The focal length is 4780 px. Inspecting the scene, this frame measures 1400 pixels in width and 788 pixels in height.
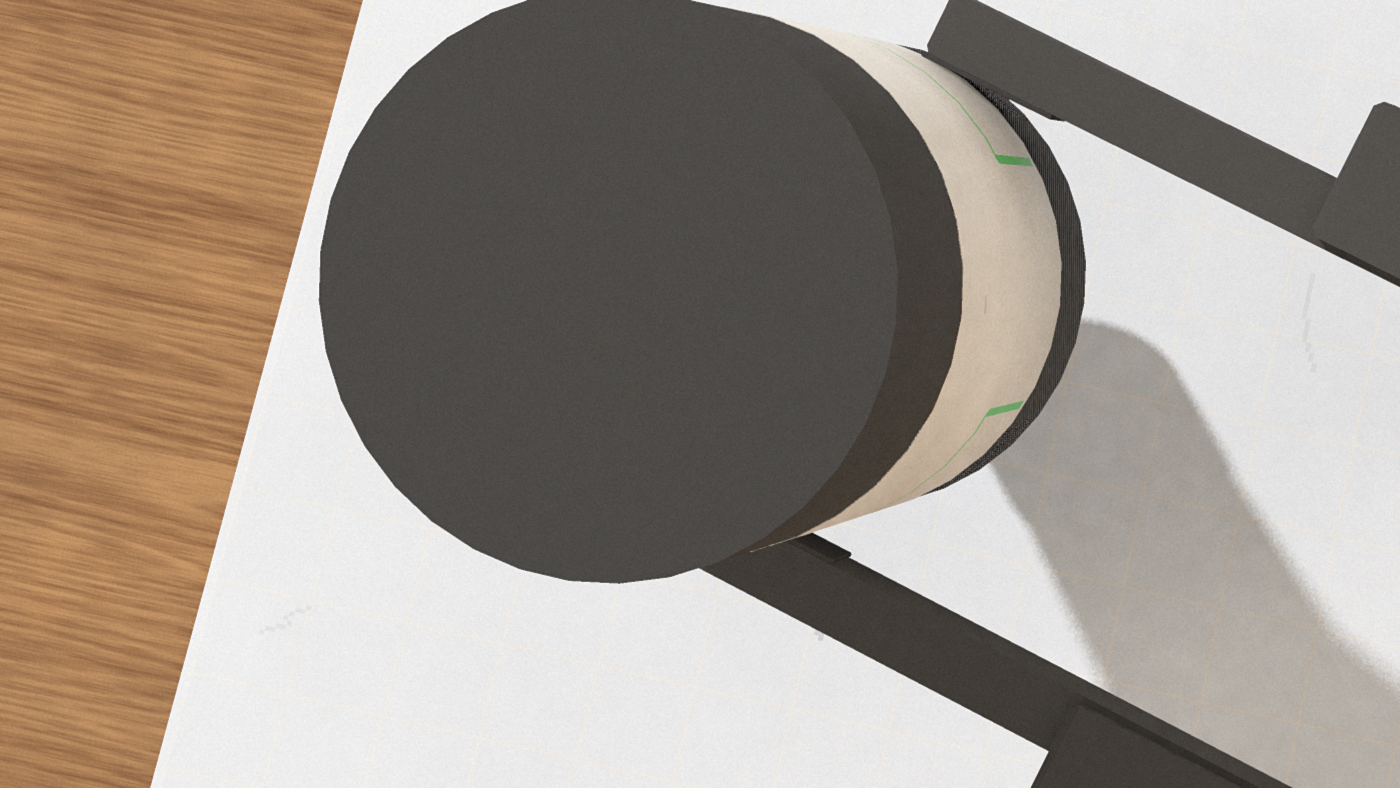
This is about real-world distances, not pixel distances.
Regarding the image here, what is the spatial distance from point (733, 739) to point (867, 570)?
118 millimetres

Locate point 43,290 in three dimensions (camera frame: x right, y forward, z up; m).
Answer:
(-0.218, 1.588, 0.034)

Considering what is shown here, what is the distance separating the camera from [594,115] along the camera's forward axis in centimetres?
48.0

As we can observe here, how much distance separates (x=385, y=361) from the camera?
0.486 metres

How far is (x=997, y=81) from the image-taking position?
0.581 metres

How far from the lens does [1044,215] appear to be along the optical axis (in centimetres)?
57.8

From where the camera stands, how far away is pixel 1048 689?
58.3cm

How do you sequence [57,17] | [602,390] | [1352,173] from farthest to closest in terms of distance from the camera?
[57,17], [1352,173], [602,390]

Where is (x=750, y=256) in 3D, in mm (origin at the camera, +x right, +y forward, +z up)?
(5, 477, 14)

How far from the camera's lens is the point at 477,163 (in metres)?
0.483

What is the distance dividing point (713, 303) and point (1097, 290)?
0.260 m

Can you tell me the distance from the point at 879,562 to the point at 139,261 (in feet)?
2.957

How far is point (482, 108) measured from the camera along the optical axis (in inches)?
19.01

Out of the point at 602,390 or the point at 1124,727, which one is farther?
the point at 1124,727

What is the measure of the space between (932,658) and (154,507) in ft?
3.288

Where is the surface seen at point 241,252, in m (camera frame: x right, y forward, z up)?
(-0.153, 1.592, 0.047)

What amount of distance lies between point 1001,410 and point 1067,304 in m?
0.028

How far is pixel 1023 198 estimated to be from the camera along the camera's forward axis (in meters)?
0.566

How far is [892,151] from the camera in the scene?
0.490 metres

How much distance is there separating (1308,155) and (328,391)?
0.509 feet

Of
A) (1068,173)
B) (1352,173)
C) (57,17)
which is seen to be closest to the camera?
(1352,173)

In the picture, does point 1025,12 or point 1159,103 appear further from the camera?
point 1025,12
